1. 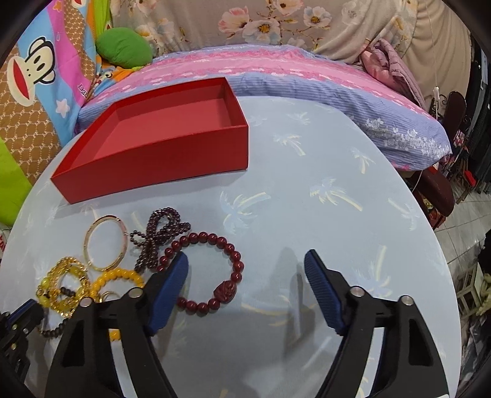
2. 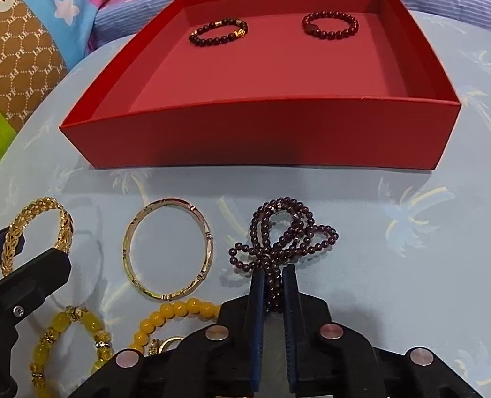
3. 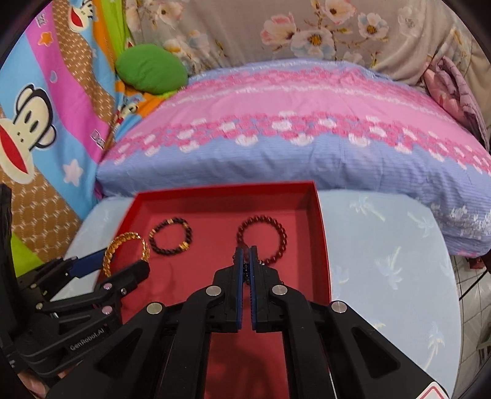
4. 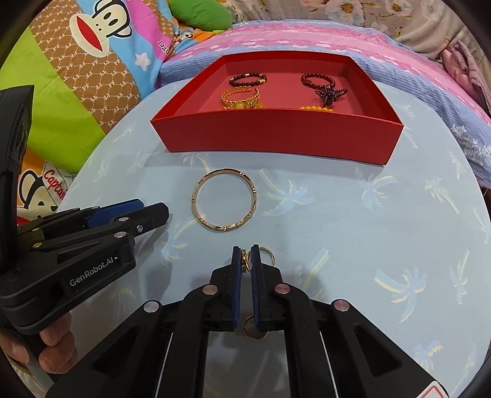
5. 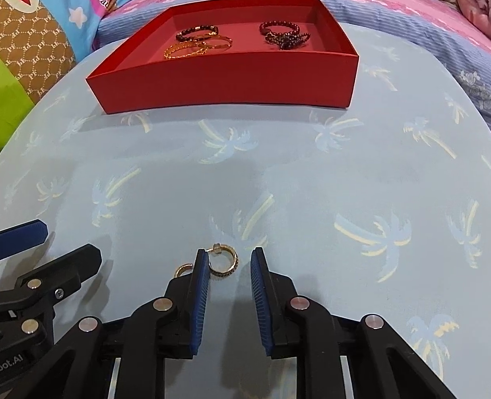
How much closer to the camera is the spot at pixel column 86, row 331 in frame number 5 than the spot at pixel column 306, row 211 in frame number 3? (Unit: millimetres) 175 millimetres.
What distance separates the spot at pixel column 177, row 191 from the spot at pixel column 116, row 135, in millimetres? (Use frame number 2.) Roughly 53 millimetres.
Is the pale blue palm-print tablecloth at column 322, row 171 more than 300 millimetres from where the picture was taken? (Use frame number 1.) No.
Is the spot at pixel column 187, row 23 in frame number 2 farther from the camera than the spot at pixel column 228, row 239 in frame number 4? Yes.
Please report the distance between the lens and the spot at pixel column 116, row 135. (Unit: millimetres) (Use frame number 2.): Roughly 168 millimetres.
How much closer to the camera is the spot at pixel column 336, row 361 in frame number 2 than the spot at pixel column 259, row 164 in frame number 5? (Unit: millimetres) 100 millimetres.
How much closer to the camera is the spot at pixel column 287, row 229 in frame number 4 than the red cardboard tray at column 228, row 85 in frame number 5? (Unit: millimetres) 47 millimetres.
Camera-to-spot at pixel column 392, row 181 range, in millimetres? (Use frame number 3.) Roughly 234 millimetres.
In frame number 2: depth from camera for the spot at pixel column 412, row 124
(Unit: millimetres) Roughly 118 millimetres.
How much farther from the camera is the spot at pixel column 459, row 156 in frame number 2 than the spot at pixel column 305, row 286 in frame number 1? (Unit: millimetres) 22 millimetres.
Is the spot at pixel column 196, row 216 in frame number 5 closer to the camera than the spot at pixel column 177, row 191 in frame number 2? Yes.
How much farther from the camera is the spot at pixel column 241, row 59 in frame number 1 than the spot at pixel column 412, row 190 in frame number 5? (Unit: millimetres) 424 millimetres.
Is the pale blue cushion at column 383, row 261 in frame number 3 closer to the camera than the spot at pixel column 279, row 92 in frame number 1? Yes.
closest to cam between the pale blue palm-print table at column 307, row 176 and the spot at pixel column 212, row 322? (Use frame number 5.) The spot at pixel column 212, row 322.
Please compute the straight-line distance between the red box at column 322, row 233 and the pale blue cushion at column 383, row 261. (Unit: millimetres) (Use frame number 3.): Roughly 96 millimetres.
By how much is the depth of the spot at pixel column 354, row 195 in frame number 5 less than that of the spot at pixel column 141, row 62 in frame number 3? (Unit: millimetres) 368 millimetres.
